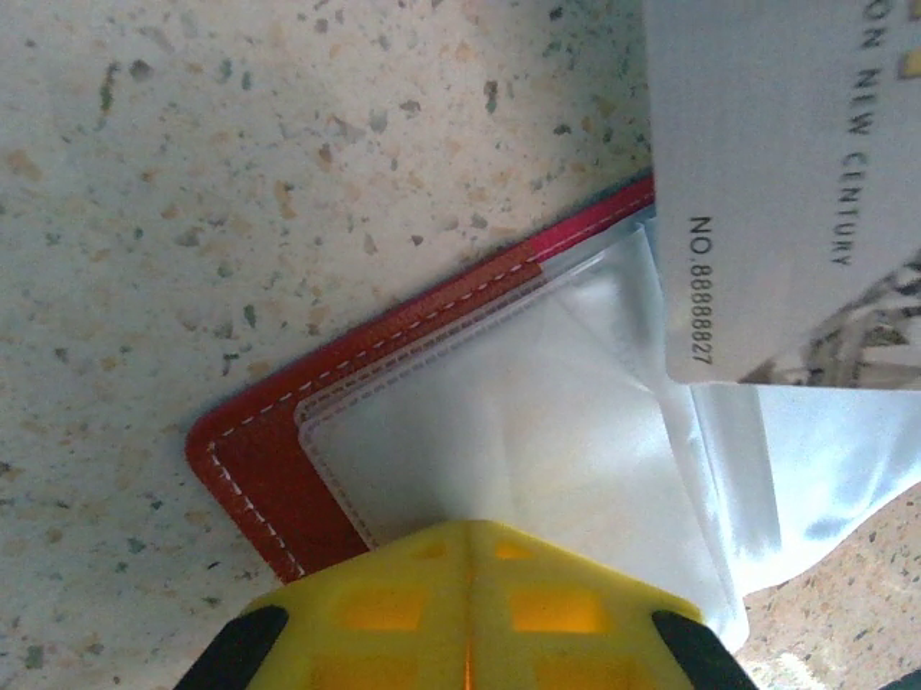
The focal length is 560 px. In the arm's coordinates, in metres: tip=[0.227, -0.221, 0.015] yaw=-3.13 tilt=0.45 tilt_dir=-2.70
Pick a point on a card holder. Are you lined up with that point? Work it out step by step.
Card holder: at (272, 459)
Going straight down, the gripper lands at: (451, 525)
Gap right in the picture ≈ -0.028 m
Gap up in the picture ≈ 0.019 m
Picture right, in the arm's axes = (cos(yaw), sin(yaw)) = (cos(-3.13), sin(-3.13)) = (-1.000, -0.012)
Picture up, in the arm's axes = (-sin(yaw), cos(yaw)) = (0.012, -1.000)
Move = gap right * picture right + gap up * picture up = -0.028 * (-1.000, -0.012) + 0.019 * (0.012, -1.000) = (0.028, -0.019) m
Target = tip + move = (0.227, -0.221) + (0.028, -0.019) = (0.255, -0.240) m
Length of the move = sqrt(0.028^2 + (-0.019)^2) = 0.034 m
Lined up (within 0.02 m)? 0.034 >= 0.02, so no
